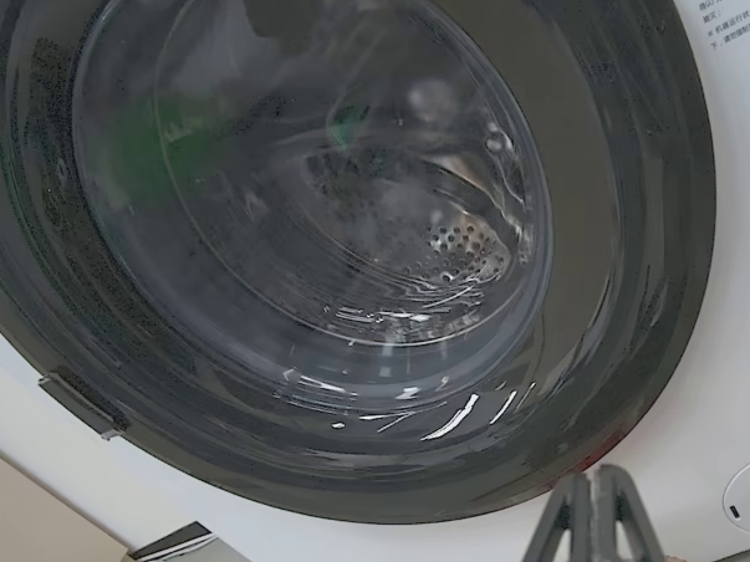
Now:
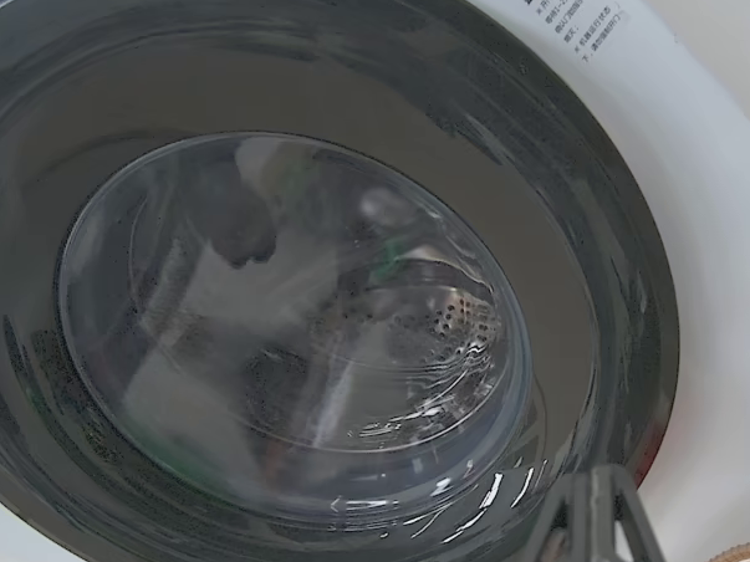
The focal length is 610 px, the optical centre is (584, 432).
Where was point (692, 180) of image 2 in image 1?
out of view
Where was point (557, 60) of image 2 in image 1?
[688, 33]
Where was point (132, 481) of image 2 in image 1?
[75, 263]
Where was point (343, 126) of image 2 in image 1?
out of view
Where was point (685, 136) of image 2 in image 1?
out of view
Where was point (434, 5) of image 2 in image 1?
out of view
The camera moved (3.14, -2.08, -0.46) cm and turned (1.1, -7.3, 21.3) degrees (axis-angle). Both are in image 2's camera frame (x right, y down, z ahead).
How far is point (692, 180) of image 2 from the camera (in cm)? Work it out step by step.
In image 1: out of view, so can't triangulate
Estimated depth ≈ 39.1 cm
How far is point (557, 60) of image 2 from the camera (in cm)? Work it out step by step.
In image 1: (688, 33)
Lens distortion: small
Corrected for the turn = (688, 33) rotated by (-1.1, 7.3, -21.3) degrees = (614, 19)
Disparity in x = 614 − 557 = 57 px
Pixels from centre = 614 − 584 = 30 px
Depth = (focal length × move right − pixels from centre × move ahead) ÷ disparity = (610 × 3.14 − 30 × (-0.46)) ÷ 57 = (1915.4 − (-13.8)) ÷ 57 = 1929.2 ÷ 57 = 33.8 cm
